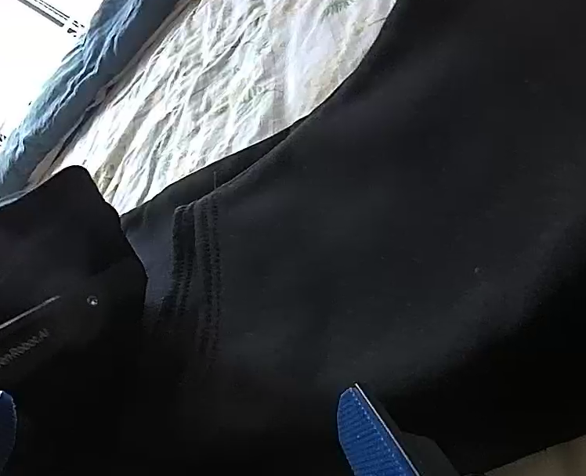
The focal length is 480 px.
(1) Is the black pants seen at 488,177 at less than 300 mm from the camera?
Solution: yes
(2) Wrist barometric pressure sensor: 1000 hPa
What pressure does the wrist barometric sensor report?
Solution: 1000 hPa
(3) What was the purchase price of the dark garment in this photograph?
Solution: The photograph cannot show that.
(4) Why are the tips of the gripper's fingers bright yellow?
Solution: The gripper's fingertips are blue rather than yellow.
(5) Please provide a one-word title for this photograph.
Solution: Laundry
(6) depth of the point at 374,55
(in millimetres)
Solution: 179 mm from the camera.
